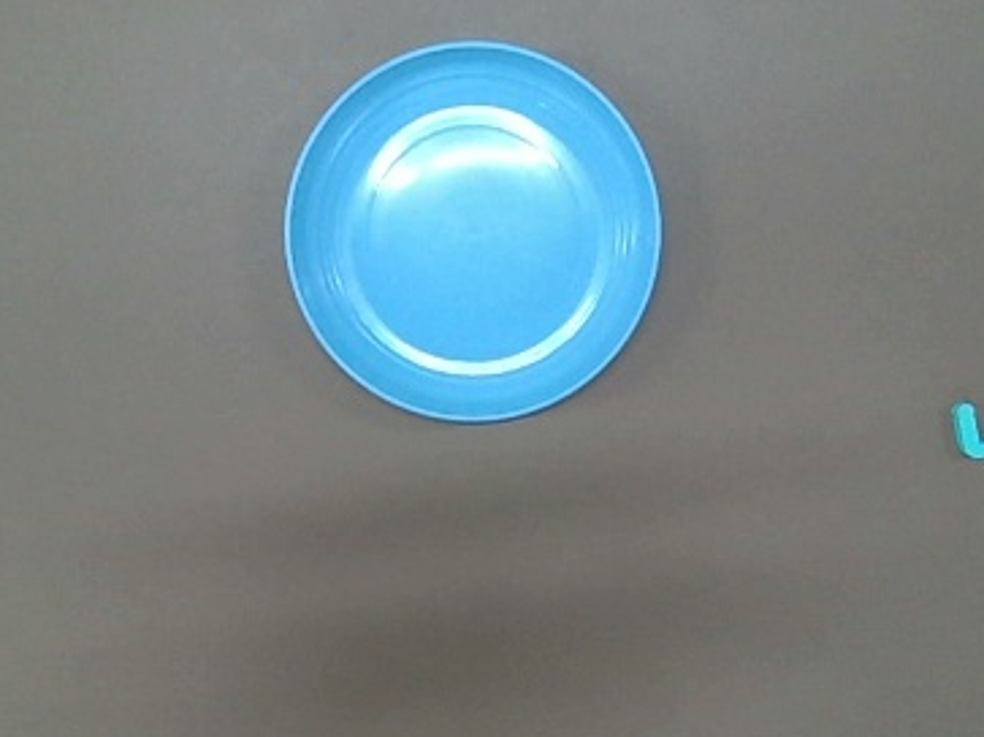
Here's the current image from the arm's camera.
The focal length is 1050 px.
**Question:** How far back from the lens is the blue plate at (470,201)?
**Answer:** 56.5 cm.

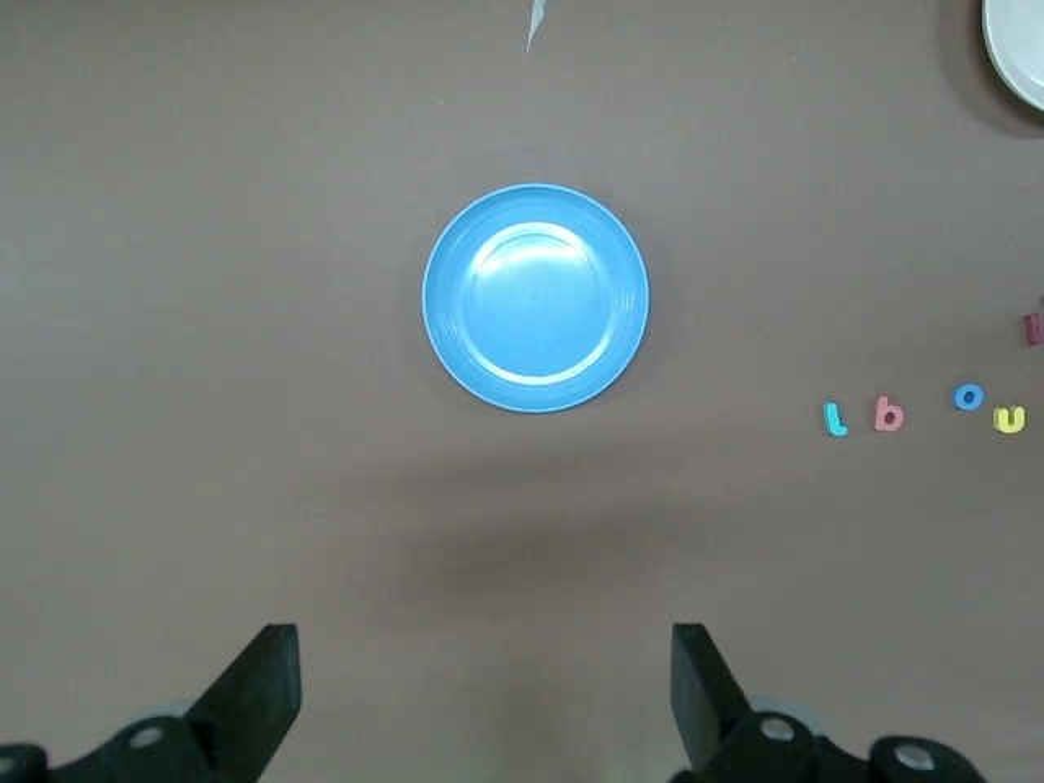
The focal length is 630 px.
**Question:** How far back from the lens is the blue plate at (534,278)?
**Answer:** 56.4 cm.

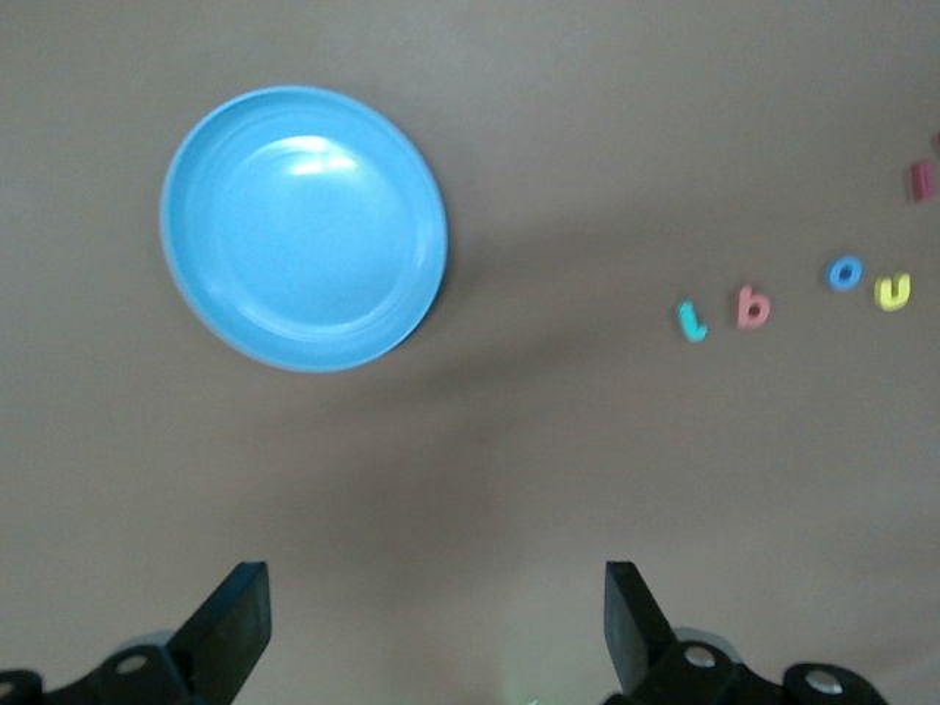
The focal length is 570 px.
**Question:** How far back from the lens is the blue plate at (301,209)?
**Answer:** 40.8 cm.

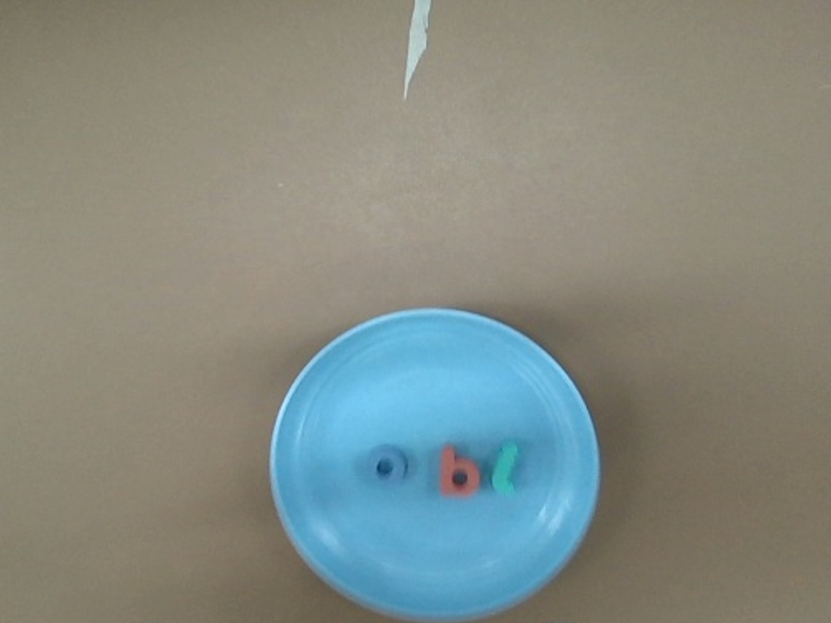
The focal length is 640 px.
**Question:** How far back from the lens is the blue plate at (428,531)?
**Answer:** 41.1 cm.

